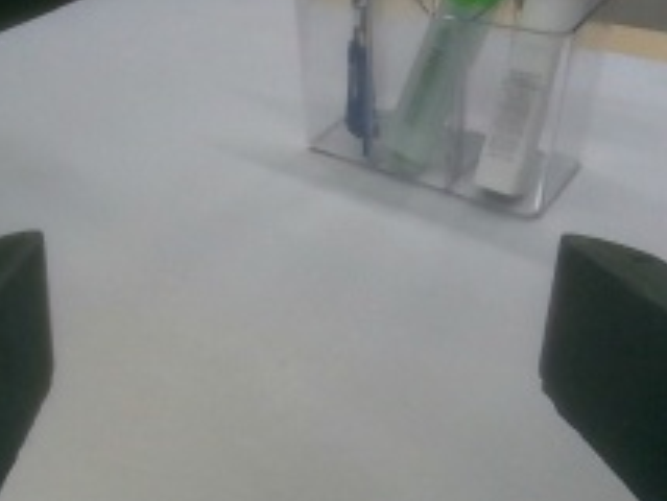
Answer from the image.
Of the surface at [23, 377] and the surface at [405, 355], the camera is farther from the surface at [405, 355].
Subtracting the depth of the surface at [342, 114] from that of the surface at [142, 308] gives -6.6 cm.
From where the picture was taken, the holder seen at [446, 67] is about 29.3 cm away.
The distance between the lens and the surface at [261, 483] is 21.6 cm.
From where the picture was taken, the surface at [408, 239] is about 30.8 cm away.
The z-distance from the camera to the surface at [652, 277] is 8.8 cm.
